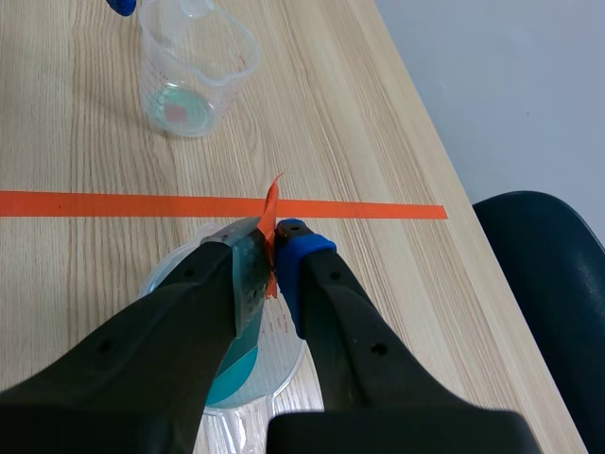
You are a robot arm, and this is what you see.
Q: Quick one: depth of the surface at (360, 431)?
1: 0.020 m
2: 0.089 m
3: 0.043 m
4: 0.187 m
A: 3
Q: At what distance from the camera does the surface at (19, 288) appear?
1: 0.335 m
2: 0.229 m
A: 2
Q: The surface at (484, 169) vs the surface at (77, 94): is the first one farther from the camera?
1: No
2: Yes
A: 2
